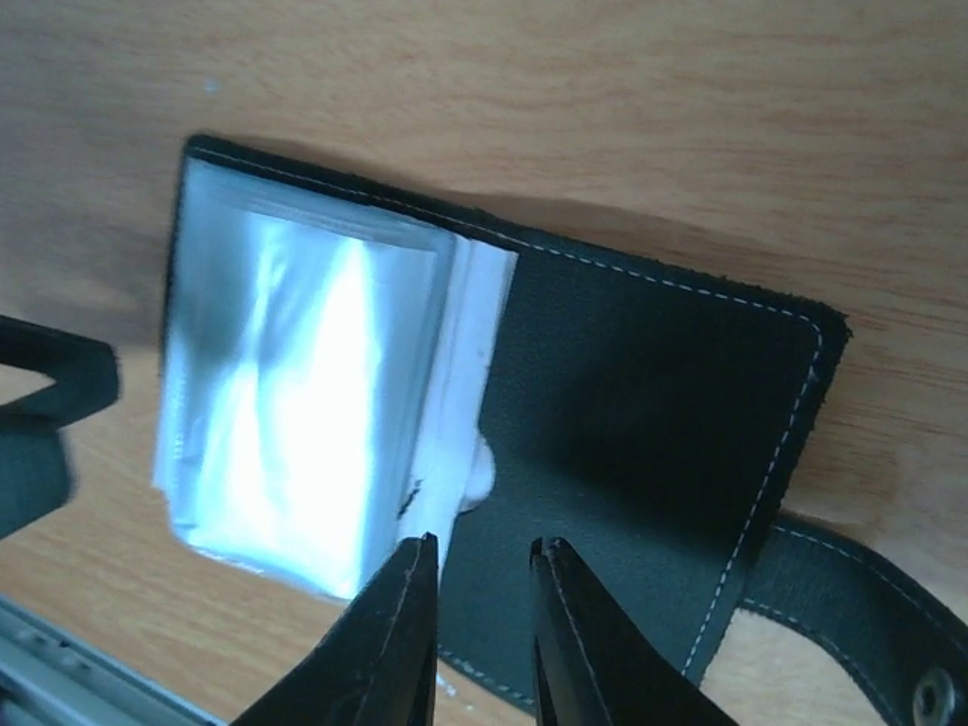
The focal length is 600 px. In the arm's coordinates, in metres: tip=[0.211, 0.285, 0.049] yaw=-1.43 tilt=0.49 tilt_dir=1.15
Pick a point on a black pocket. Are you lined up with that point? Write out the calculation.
Black pocket: pixel (651, 410)
Going straight down, the gripper lands at: (548, 492)
Offset right in the image ≈ 0.020 m
Offset up in the image ≈ 0.020 m
Image right, in the arm's axes = (cos(yaw), sin(yaw)) = (cos(-1.43), sin(-1.43)) = (0.140, -0.990)
Image up, in the arm's axes = (-sin(yaw), cos(yaw)) = (0.990, 0.140)
Move = offset right · image right + offset up · image up = 0.020 · (0.140, -0.990) + 0.020 · (0.990, 0.140) = (0.023, -0.017) m
Goal = tip + move = (0.211, 0.285) + (0.023, -0.017) = (0.234, 0.268) m
Length of the move = √(0.023² + (-0.017)²) = 0.029 m
Lined up (within 0.02 m)? 0.029 ≥ 0.02, so no
